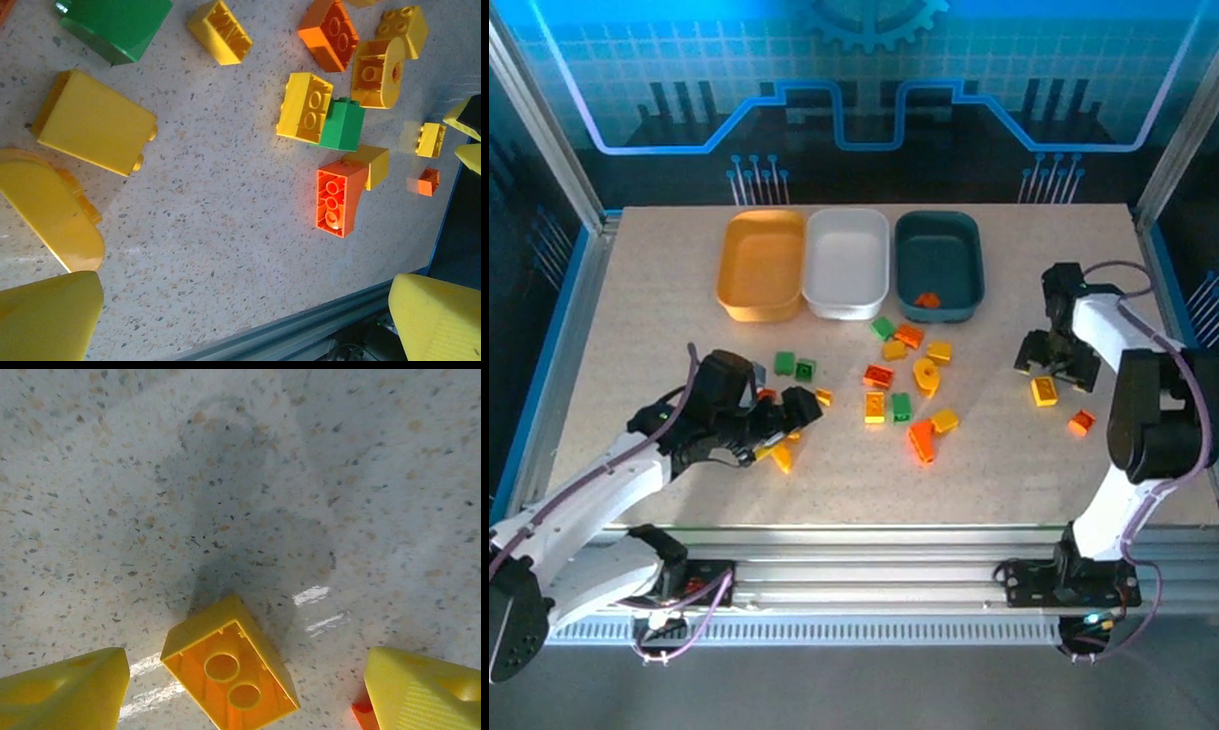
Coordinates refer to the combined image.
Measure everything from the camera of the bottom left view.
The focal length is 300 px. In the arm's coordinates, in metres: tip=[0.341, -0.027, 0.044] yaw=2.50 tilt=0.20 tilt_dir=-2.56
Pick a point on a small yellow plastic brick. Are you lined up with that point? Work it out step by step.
Small yellow plastic brick: at (225, 668)
Spot straight below the gripper: (243, 640)
Offset right in the image ≈ -0.007 m
Offset up in the image ≈ -0.011 m
Image right, in the arm's axes = (cos(yaw), sin(yaw)) = (cos(2.50), sin(2.50)) = (-0.801, 0.598)
Image up, in the arm's axes = (-sin(yaw), cos(yaw)) = (-0.598, -0.801)
Move = offset right × image right + offset up × image up = -0.007 × (-0.801, 0.598) + (-0.011) × (-0.598, -0.801) = (0.012, 0.005) m
Target = tip + move = (0.341, -0.027) + (0.012, 0.005) = (0.353, -0.022) m
Length of the move = √(0.012² + 0.005²) = 0.013 m
Lined up (within 0.02 m)? 0.013 < 0.02, so yes
